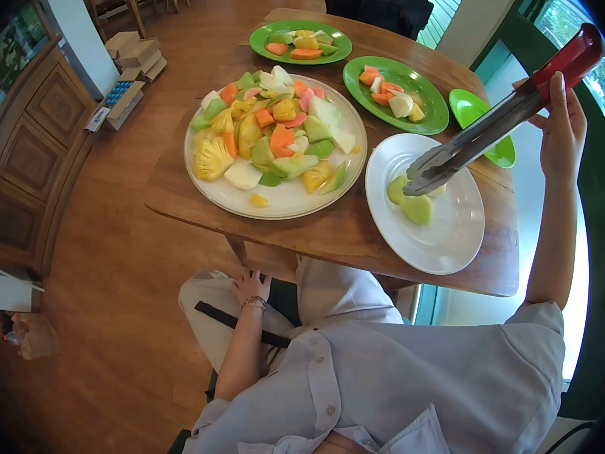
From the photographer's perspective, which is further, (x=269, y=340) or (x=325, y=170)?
(x=269, y=340)

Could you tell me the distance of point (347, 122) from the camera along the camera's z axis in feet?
1.077

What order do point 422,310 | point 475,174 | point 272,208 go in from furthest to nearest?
1. point 422,310
2. point 475,174
3. point 272,208

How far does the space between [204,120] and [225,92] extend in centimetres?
6.6

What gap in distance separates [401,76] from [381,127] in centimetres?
14.1

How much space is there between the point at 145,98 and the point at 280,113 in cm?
186.1

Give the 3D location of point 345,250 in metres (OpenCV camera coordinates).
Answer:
(0.054, 0.029, 0.289)

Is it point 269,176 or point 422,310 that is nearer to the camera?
point 269,176

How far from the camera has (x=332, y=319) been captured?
45.1 centimetres

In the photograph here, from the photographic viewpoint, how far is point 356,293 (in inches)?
18.37

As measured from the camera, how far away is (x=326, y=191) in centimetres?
29.2

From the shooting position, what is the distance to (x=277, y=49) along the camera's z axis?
0.369m

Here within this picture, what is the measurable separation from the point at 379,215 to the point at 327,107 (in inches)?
6.59

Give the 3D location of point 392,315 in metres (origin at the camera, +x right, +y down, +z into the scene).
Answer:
(0.192, 0.188, 0.443)

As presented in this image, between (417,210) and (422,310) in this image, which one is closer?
(417,210)

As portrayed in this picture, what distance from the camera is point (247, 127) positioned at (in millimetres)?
286

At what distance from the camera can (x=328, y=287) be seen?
1.619 ft

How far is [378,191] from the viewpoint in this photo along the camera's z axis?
291mm

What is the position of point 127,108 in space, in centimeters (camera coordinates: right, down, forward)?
(-118.3, -80.0, 108.4)

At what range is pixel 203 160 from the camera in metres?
0.268

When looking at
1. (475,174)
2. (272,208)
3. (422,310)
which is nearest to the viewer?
(272,208)

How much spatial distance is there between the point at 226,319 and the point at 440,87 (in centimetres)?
73.3

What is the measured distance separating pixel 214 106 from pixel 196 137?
54 millimetres
